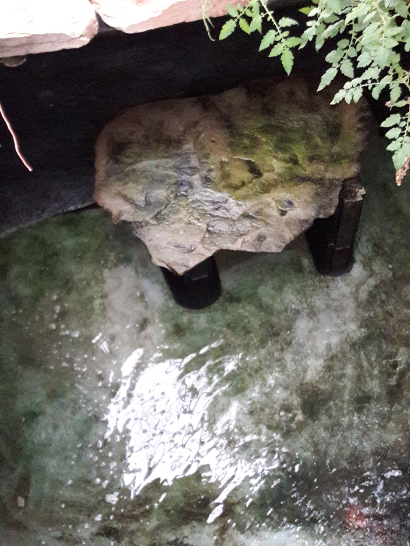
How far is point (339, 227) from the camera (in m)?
1.130
